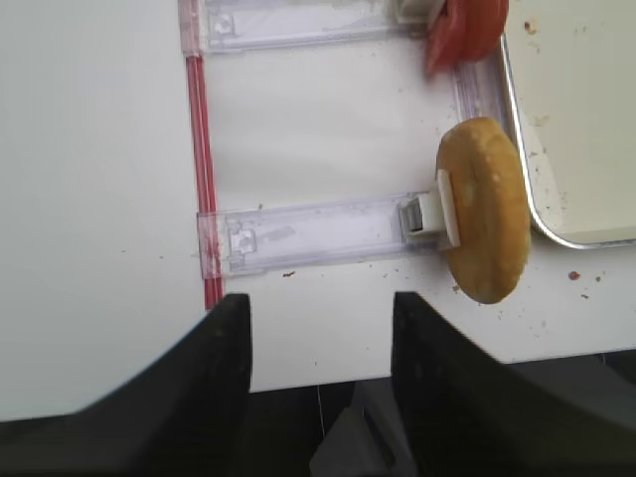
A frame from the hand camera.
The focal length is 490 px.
- depth to the surface at x=315, y=349: 0.285 metres
- the surface at x=227, y=459 depth (from camera): 0.096 metres
- the surface at x=592, y=191 camera distance: 0.300 metres
- camera-to-surface at x=521, y=217 distance: 0.199 metres
- depth reading for the surface at x=451, y=431: 0.075 metres
- the surface at x=592, y=191 ↔ the surface at x=315, y=349 distance: 0.194 metres
